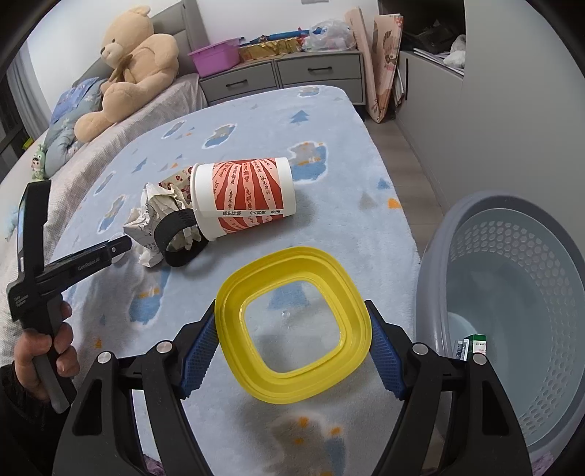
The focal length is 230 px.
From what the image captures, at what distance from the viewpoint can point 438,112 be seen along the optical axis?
1.986 feet

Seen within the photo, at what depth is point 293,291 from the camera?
16.7 centimetres

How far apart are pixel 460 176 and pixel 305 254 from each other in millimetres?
735

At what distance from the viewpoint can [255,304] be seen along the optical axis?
0.17 meters

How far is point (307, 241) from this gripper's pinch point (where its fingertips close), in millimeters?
75

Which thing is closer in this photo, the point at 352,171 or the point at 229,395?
the point at 229,395

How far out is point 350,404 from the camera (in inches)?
4.44

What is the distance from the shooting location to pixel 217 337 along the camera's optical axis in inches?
3.91

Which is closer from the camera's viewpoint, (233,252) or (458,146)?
(233,252)

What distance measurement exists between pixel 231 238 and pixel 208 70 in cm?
129.6

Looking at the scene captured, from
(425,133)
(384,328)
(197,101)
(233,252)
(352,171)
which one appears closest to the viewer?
(384,328)

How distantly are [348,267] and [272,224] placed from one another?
82 mm

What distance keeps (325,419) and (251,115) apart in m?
0.48

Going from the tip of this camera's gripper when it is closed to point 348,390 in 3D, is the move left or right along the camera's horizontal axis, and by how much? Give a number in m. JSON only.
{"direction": "right", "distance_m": 0.035}

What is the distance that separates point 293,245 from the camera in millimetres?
191

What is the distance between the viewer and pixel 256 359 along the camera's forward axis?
0.319ft

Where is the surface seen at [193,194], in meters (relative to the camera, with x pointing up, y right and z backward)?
(0.039, -0.075, -0.156)

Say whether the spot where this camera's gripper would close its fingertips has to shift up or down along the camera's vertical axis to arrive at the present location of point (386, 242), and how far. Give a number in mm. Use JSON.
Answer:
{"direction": "up", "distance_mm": 39}

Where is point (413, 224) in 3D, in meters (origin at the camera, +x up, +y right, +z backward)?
(0.076, 0.433, -0.726)

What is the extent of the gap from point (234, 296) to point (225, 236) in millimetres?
111

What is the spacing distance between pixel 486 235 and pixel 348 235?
178 millimetres

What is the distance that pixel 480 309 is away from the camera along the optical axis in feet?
0.88

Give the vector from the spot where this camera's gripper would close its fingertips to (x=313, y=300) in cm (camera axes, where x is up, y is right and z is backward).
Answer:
(-0.4, 1.4, -3.1)

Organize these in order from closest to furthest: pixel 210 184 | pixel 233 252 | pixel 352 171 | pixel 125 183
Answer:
pixel 210 184 → pixel 233 252 → pixel 352 171 → pixel 125 183

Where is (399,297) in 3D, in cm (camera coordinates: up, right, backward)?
(-3.8, 7.8, -14.8)

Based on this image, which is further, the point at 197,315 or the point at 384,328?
the point at 197,315

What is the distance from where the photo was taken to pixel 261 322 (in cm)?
15.7
